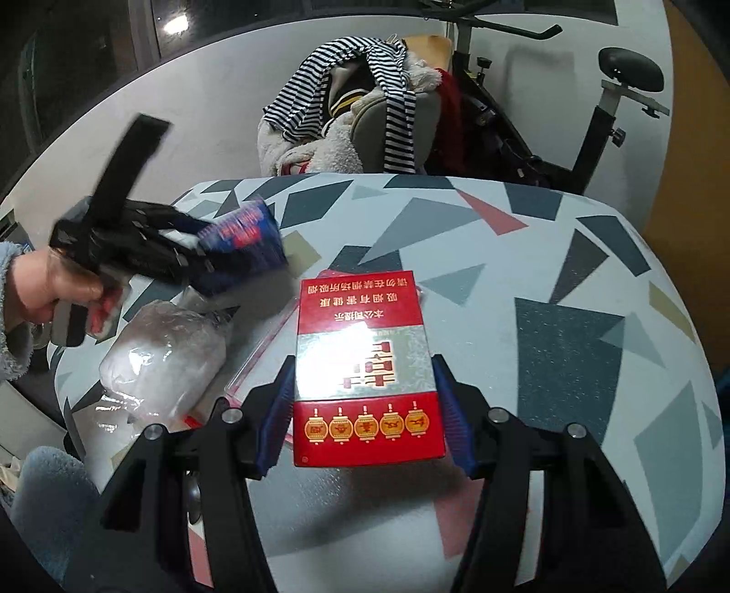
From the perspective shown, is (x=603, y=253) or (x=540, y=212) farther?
(x=540, y=212)

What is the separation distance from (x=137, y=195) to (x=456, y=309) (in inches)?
49.63

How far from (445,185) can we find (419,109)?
377 mm

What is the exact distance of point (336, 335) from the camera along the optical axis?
0.382 ft

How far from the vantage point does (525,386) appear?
0.523 feet

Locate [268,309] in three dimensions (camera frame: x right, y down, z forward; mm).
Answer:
(-90, 15, 251)

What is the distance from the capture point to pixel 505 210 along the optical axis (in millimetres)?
320

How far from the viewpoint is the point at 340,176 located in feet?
1.557

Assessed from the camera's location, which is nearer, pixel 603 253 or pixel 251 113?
pixel 603 253

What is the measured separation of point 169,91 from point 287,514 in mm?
1250

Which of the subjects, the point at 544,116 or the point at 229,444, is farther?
the point at 544,116

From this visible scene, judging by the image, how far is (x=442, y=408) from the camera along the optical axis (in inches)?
3.70

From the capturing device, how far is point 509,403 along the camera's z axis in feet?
0.503

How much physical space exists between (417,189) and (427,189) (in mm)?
16

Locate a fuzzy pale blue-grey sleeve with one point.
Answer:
(11, 356)

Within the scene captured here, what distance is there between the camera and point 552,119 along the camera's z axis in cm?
74.0

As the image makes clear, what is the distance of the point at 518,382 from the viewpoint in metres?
0.162

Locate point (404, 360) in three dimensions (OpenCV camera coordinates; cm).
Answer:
(1.5, 2.7, 10.7)
